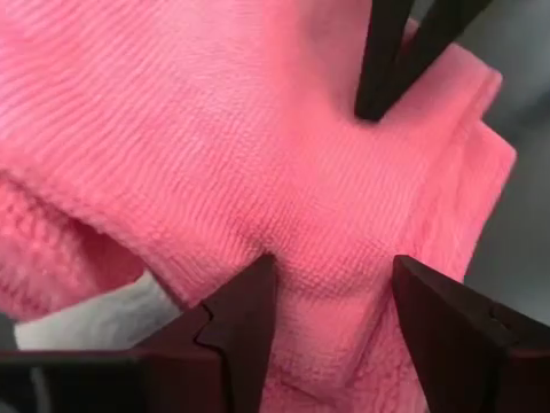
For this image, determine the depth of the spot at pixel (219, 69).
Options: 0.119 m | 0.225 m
0.119 m
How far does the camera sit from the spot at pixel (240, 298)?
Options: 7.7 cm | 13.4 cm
7.7 cm
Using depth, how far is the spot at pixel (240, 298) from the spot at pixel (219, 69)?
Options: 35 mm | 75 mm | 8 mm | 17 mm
75 mm
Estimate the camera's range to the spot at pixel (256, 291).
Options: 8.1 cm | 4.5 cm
8.1 cm
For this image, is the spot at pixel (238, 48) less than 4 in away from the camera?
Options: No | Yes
No
